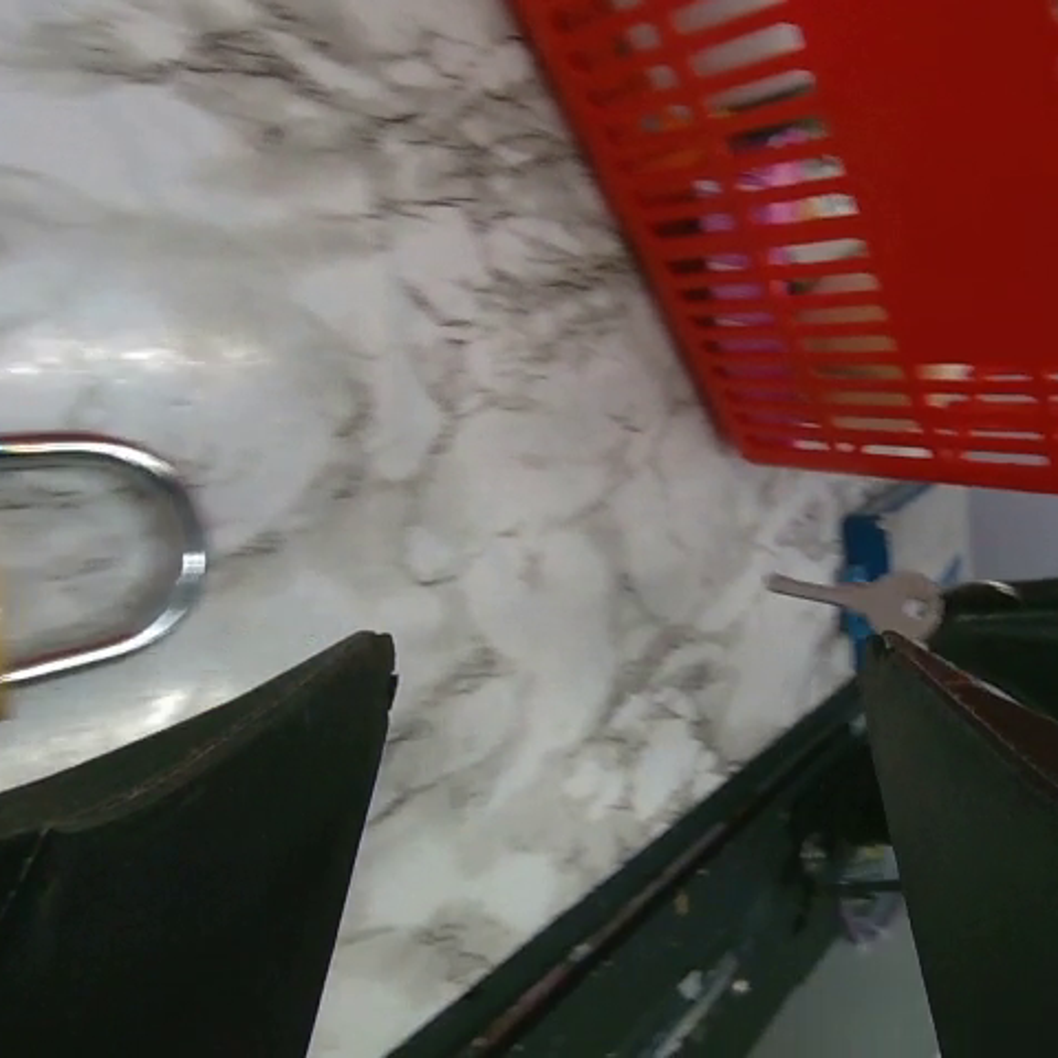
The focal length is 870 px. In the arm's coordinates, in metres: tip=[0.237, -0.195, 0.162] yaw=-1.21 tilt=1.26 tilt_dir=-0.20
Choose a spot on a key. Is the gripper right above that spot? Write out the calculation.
Key: pixel (902, 605)
Going straight down, the gripper lands at: (175, 631)
Error right in the picture ≈ 0.093 m
Error up in the picture ≈ 0.006 m
Picture right, in the arm's axes = (cos(yaw), sin(yaw)) = (cos(-1.21), sin(-1.21)) = (0.353, -0.936)
Picture up, in the arm's axes = (-sin(yaw), cos(yaw)) = (0.936, 0.353)
Move = error right * picture right + error up * picture up = 0.093 * (0.353, -0.936) + 0.006 * (0.936, 0.353) = (0.038, -0.085) m
Target = tip + move = (0.237, -0.195) + (0.038, -0.085) = (0.275, -0.280) m
Length of the move = sqrt(0.038^2 + (-0.085)^2) = 0.093 m
Lined up (within 0.02 m)? 0.093 >= 0.02, so no
